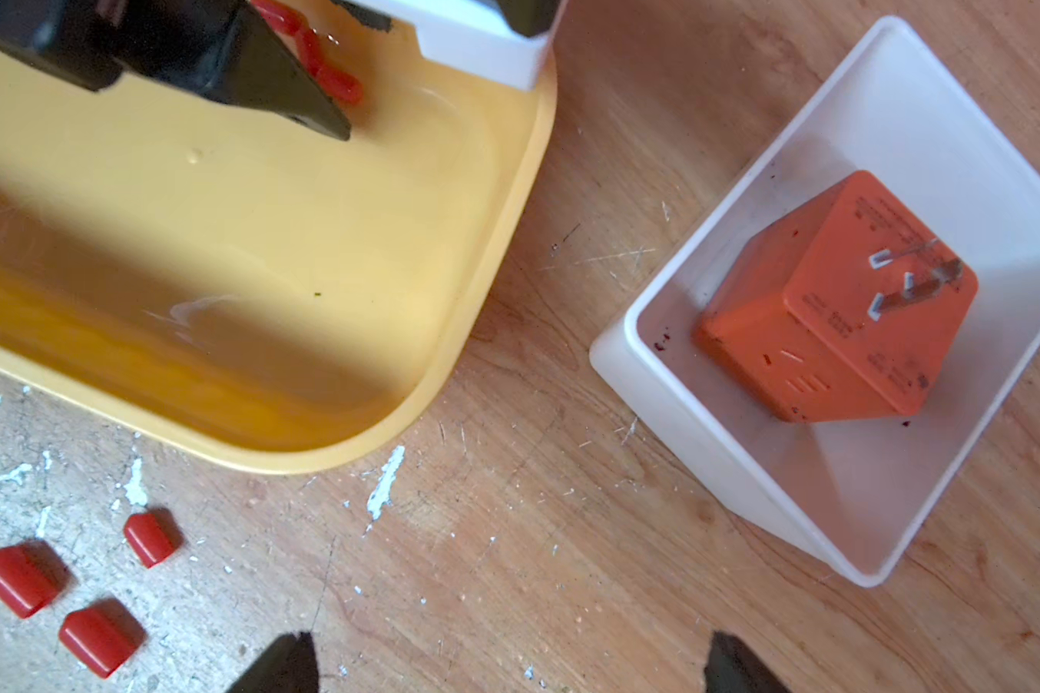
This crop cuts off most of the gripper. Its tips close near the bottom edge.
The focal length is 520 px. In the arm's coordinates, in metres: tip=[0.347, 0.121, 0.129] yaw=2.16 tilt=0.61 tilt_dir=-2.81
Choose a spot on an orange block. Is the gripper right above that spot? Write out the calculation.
Orange block: pixel (830, 322)
Spot straight below the gripper: (474, 547)
Offset right in the picture ≈ 0.110 m
Offset up in the picture ≈ 0.076 m
Picture right, in the arm's axes = (cos(yaw), sin(yaw)) = (cos(2.16), sin(2.16)) = (-0.556, 0.831)
Picture up, in the arm's axes = (-sin(yaw), cos(yaw)) = (-0.831, -0.556)
Move = offset right · picture right + offset up · picture up = 0.110 · (-0.556, 0.831) + 0.076 · (-0.831, -0.556) = (-0.124, 0.049) m
New position = tip + move = (0.347, 0.121) + (-0.124, 0.049) = (0.223, 0.170) m
Length of the move = √((-0.124)² + 0.049²) = 0.133 m
Lined up (within 0.02 m)? 0.133 ≥ 0.02, so no
